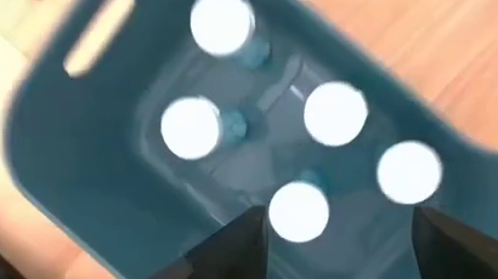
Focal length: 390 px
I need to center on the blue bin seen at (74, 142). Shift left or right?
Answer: left
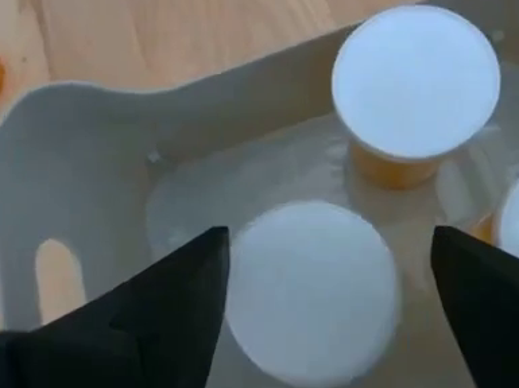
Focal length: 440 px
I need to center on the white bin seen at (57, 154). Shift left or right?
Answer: left
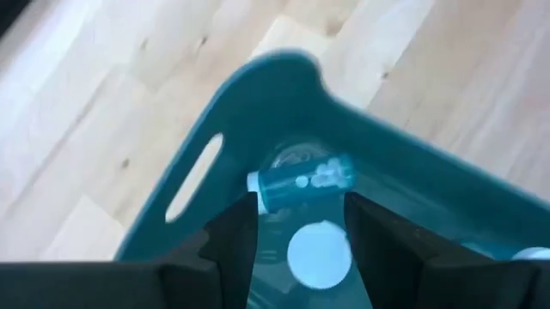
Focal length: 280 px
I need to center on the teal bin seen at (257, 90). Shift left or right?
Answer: left
